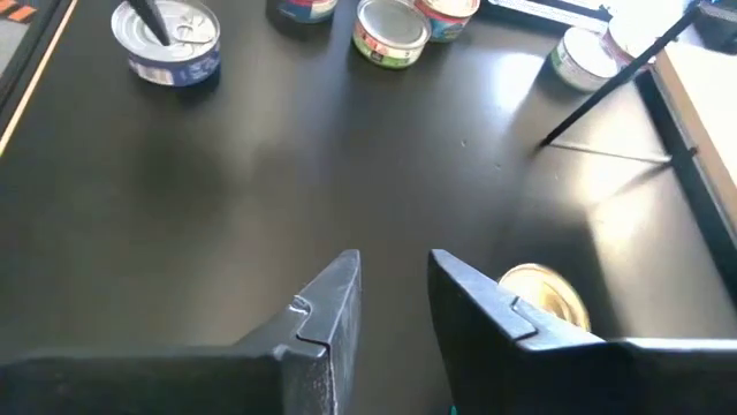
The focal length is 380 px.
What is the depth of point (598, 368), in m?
0.042
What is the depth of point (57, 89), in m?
0.318
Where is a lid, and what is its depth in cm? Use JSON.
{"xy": [393, 21], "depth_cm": 42.4}
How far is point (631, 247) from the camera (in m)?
0.410
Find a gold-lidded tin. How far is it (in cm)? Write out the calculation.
Pixel: (531, 280)
Opposite edges: (509, 271), (585, 309)
Span in pixels = √((585 - 509)² + (309 - 271)²) = 85 px
True span ≈ 7.3 cm
Depth = focal length · true span / span in pixels = 380 · 7.3 / 85 = 32.6 cm
